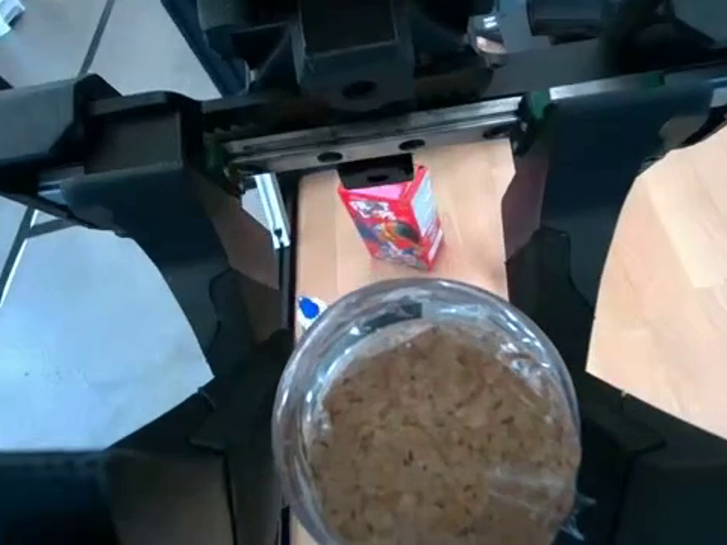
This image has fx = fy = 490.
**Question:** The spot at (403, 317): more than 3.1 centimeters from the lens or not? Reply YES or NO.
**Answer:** YES.

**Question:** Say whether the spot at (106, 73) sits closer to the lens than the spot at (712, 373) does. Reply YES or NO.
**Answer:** NO.

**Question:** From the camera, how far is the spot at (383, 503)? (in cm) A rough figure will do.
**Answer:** 7 centimeters or so.

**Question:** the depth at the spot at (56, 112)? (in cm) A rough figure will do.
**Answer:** Approximately 9 centimeters.

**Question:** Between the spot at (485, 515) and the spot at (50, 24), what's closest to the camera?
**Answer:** the spot at (485, 515)

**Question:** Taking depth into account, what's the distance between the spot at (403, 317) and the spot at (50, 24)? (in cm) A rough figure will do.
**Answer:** 415 centimeters

